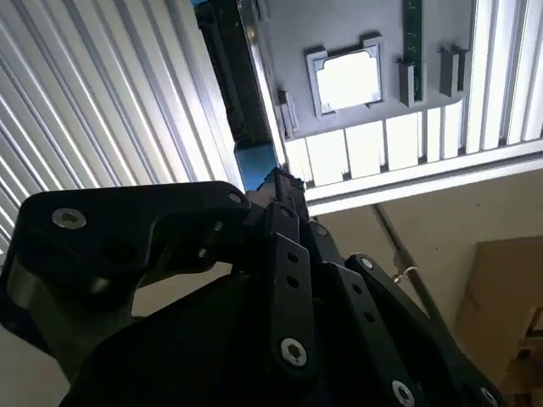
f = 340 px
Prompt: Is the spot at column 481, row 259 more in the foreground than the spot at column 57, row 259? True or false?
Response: False

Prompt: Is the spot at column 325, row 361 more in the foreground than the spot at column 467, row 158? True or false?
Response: True

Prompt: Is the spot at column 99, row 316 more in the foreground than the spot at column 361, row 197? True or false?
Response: True

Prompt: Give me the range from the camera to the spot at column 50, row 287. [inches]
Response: Its depth is about 2.5 in.

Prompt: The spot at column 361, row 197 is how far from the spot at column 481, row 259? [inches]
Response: ~35.3 in

